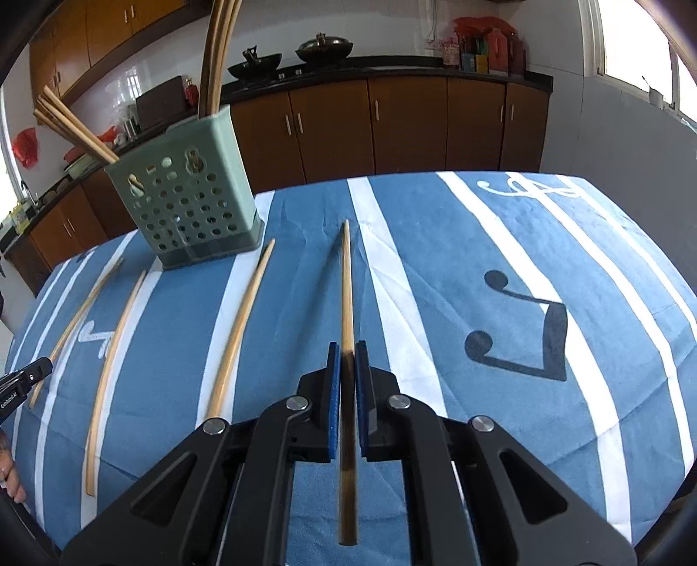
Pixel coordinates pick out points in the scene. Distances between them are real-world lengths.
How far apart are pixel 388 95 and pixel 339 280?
1.264 m

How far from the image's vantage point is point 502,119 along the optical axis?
1.143 m

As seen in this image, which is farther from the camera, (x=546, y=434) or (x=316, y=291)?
(x=316, y=291)

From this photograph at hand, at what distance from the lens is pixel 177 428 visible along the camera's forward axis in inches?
5.40

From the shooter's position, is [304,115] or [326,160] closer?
[304,115]

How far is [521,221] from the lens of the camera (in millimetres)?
262

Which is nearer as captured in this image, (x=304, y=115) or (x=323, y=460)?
(x=323, y=460)

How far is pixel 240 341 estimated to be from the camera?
18.7 centimetres

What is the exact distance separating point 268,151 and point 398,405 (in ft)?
4.618

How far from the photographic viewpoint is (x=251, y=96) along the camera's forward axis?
0.993 metres

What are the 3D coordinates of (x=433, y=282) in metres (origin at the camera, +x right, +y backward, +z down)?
(0.068, -0.210, 0.000)

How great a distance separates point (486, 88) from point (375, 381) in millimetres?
1600

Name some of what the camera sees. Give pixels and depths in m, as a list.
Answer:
- green perforated holder (187, 196): 0.208 m

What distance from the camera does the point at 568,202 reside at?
293mm

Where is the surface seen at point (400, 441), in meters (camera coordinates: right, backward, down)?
(0.015, -0.066, 0.045)

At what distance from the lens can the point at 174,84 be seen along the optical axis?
1156 mm

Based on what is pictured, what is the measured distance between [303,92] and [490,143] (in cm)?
106.9

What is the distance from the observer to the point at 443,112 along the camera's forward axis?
113.6cm
